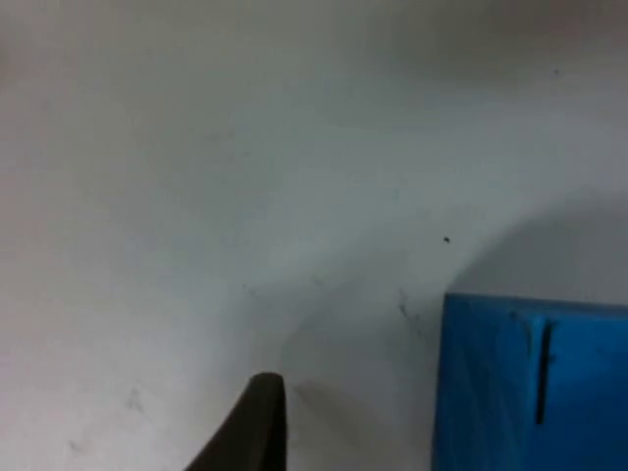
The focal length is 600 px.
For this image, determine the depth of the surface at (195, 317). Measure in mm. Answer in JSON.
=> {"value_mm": 130}
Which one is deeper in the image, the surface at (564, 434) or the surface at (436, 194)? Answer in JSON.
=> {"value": "surface at (436, 194)"}
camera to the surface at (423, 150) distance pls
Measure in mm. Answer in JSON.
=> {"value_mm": 134}
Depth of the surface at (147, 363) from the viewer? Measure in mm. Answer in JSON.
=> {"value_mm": 129}
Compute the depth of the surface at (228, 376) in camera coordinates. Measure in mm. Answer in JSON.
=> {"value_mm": 130}
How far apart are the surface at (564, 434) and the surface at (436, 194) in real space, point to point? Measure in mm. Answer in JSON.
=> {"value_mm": 66}
